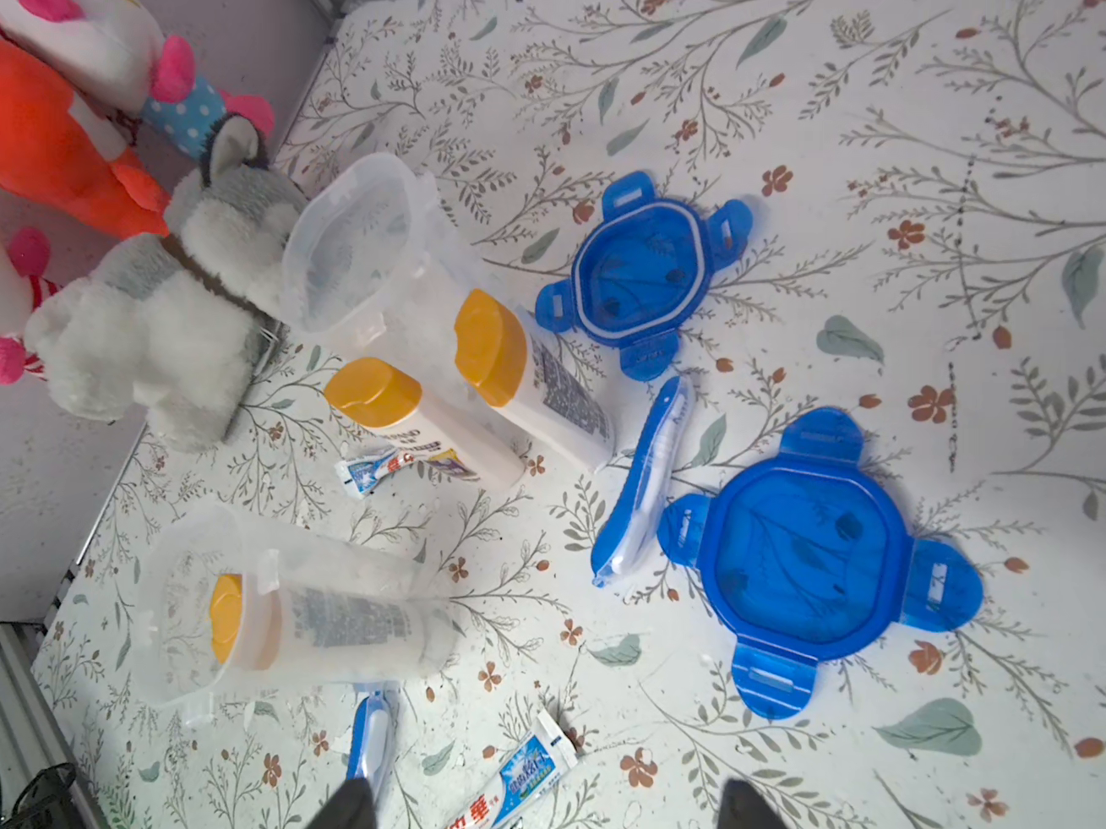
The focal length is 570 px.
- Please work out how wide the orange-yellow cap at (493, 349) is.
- Best guess: 3.5 centimeters.
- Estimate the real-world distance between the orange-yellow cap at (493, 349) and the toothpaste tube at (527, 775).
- I get 19.7 centimeters.
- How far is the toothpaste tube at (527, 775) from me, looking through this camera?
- About 28.6 centimeters.
